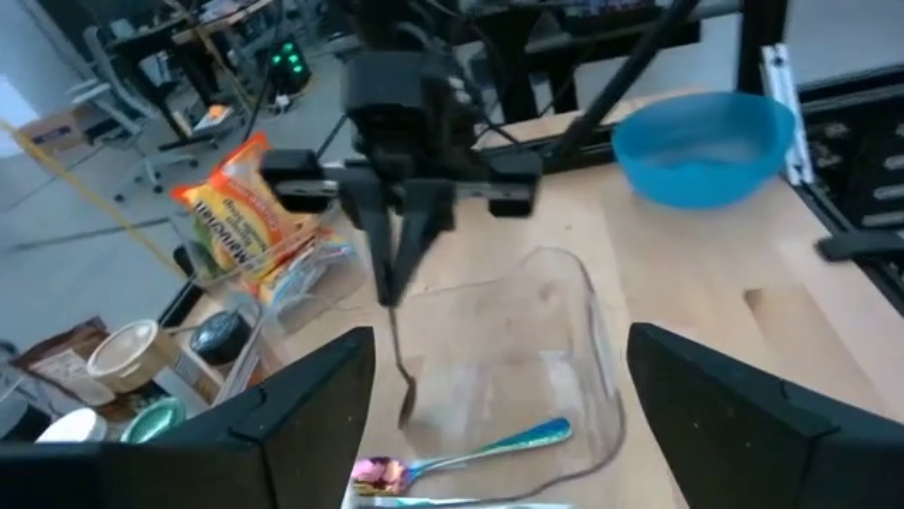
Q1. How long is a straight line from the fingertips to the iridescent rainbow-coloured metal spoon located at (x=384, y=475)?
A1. Approx. 26.8 cm

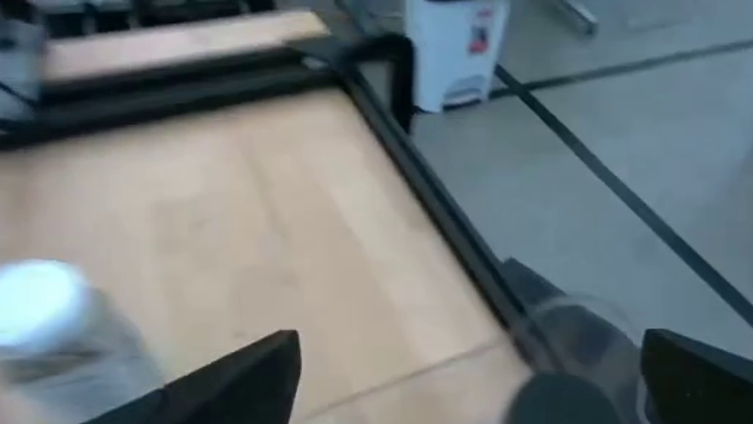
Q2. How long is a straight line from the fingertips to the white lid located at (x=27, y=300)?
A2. Approx. 20.1 cm

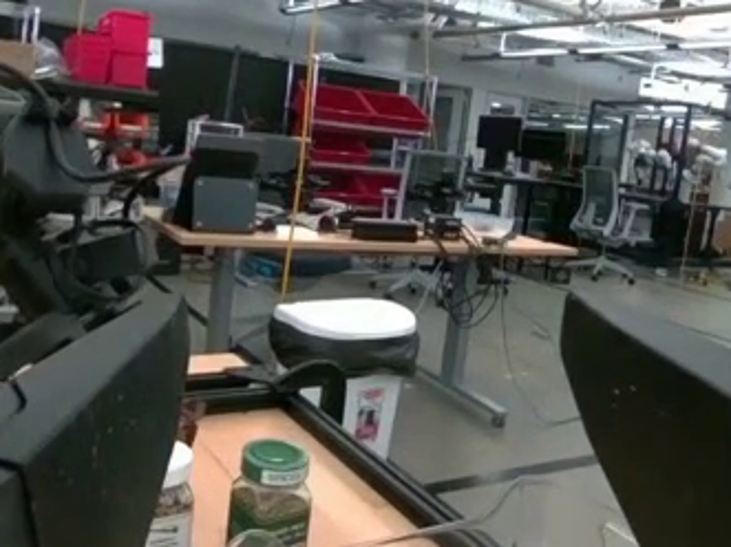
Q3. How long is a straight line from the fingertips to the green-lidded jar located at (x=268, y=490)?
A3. Approx. 38.6 cm

